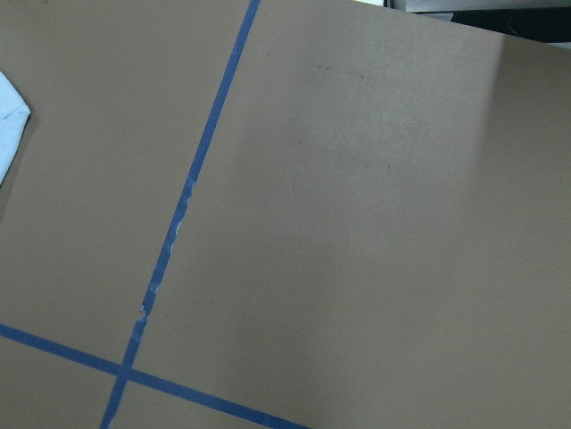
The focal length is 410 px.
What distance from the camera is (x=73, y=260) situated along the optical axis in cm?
38.4

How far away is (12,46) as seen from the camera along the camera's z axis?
1.402ft

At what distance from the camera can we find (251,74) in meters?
0.407

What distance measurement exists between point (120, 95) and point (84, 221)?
0.129 metres

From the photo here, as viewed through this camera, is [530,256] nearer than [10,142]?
Yes

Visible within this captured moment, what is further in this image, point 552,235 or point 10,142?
point 10,142

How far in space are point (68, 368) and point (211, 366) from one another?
130 millimetres

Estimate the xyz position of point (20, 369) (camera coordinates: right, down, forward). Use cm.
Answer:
(-23.8, 14.0, 36.9)

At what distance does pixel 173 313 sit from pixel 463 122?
319mm

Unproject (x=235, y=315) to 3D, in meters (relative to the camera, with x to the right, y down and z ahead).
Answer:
(-0.046, 0.091, 0.367)

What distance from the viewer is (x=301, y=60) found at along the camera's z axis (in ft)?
1.335

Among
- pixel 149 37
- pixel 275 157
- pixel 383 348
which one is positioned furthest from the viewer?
pixel 149 37

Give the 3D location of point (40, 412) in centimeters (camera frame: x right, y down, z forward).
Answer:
(-21.7, 17.5, 36.1)

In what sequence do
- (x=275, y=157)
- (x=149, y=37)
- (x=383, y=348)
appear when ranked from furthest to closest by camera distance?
(x=149, y=37) > (x=275, y=157) > (x=383, y=348)

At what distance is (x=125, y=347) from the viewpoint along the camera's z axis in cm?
36.7

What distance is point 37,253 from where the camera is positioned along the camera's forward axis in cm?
38.7

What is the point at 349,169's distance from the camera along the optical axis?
1.262ft

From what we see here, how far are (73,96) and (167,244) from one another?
182 mm

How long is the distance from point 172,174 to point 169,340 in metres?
0.152

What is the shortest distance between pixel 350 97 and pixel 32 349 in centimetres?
37.4

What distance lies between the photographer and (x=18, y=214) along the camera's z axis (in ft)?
1.294

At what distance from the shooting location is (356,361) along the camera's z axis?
354mm

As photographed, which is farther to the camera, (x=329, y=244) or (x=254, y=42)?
(x=254, y=42)
